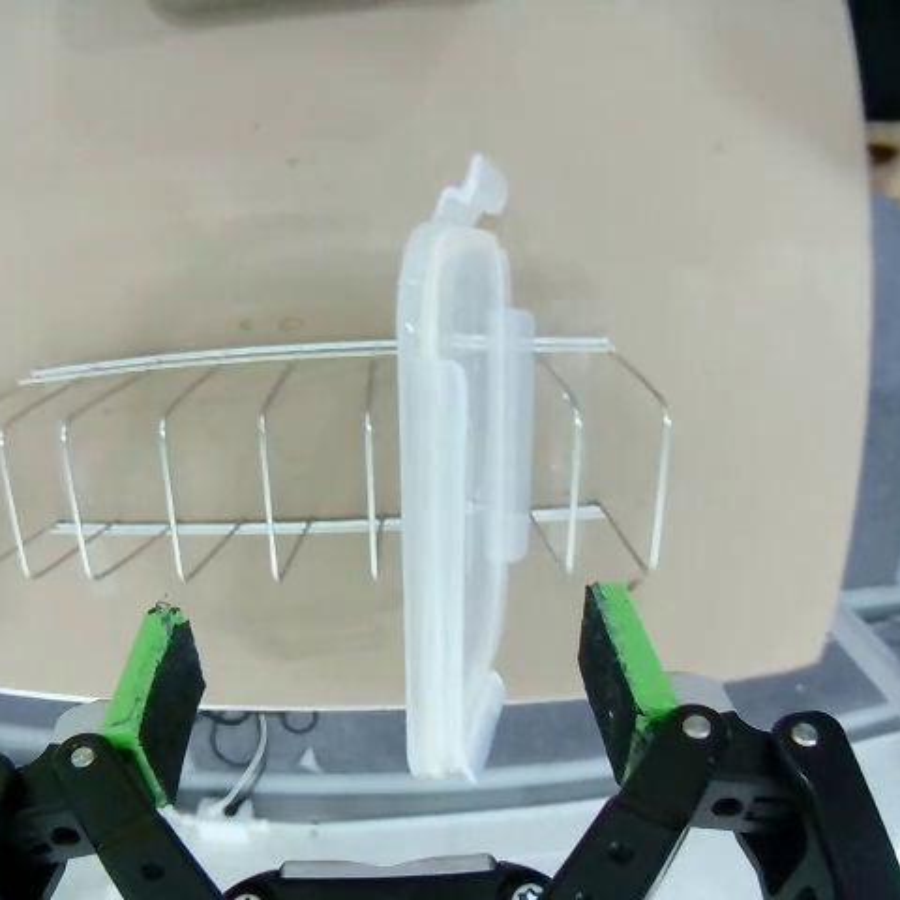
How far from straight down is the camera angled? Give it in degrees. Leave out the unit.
16

